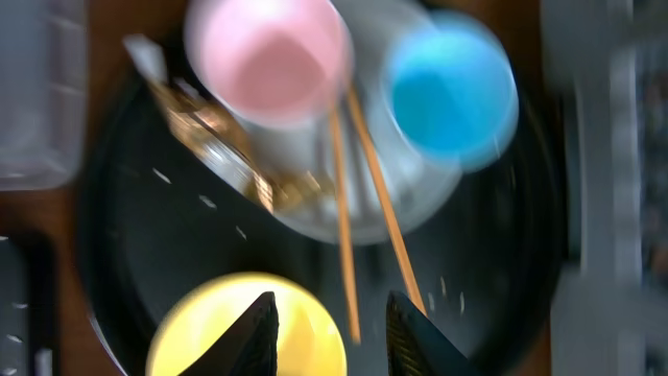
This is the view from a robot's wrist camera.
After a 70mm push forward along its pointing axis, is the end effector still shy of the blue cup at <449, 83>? yes
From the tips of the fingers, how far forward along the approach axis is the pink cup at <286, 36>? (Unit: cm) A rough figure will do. Still 15cm.
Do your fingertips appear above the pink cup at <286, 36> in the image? No.
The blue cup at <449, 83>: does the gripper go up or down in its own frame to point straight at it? In the gripper's own frame, pointing straight at the blue cup at <449, 83> requires the gripper to move up.
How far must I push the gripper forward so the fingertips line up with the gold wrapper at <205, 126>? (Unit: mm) Roughly 142mm.
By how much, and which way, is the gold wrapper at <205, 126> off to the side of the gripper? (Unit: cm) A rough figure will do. About 8cm to the left.
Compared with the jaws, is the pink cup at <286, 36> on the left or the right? Left, I think.
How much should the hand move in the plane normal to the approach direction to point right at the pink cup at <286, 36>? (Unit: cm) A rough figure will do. Move the gripper 3cm to the left and 7cm up.
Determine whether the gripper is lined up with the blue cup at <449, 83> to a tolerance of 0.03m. no
